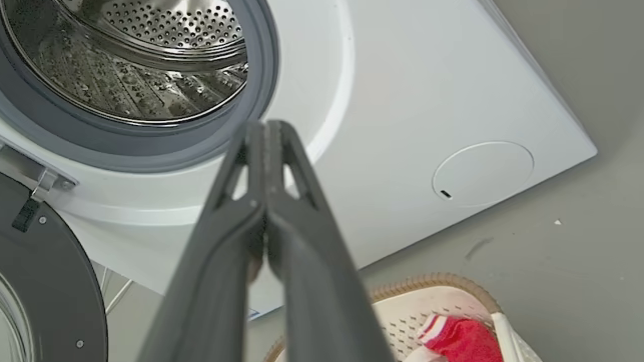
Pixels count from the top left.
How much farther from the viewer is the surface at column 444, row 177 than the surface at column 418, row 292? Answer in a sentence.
The offset in depth of the surface at column 444, row 177 relative to the surface at column 418, row 292 is 8.1 centimeters.
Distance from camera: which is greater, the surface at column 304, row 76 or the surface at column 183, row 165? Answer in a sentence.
In terms of distance to the camera, between the surface at column 304, row 76 and the surface at column 183, row 165 the larger belongs to the surface at column 183, row 165.
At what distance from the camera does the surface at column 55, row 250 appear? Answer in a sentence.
Looking through the camera, the surface at column 55, row 250 is about 57.6 centimeters away.
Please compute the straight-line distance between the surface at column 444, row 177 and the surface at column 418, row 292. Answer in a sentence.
Between the surface at column 444, row 177 and the surface at column 418, row 292, the distance is 14.9 centimeters.
